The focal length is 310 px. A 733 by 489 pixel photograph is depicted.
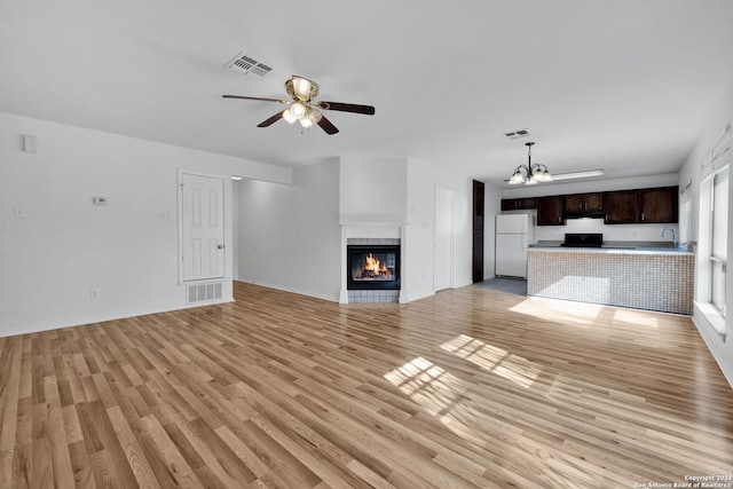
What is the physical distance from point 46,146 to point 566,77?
5901 millimetres

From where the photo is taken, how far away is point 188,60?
247 cm

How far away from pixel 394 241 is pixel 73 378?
14.5ft

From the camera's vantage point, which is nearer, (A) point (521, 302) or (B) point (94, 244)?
(B) point (94, 244)

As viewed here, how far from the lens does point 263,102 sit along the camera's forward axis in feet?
10.7

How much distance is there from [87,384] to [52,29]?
105 inches

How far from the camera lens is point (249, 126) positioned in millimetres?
4051

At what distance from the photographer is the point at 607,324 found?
4.21m

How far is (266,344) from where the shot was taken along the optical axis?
3.47 meters

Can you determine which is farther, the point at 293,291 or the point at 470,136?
the point at 293,291

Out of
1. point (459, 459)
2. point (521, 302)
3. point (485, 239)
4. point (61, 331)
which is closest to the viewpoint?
point (459, 459)

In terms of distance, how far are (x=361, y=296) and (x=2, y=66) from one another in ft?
16.1

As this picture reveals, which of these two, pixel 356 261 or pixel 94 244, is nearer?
pixel 94 244

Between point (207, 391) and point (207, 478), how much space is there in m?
0.97

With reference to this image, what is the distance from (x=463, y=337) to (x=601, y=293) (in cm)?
341

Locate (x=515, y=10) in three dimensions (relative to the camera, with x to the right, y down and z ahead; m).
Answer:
(0.91, -1.43, 1.90)

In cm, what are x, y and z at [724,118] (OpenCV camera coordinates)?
(348, -122, 302)

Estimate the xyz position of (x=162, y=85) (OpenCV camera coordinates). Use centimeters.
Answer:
(-191, -149, 291)

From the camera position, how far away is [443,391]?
2428 millimetres

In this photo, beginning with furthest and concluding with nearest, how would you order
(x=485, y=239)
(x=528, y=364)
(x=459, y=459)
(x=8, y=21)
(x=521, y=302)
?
(x=485, y=239)
(x=521, y=302)
(x=528, y=364)
(x=8, y=21)
(x=459, y=459)

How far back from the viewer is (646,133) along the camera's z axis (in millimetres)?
4145

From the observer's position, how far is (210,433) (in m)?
1.91

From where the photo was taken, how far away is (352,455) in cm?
173
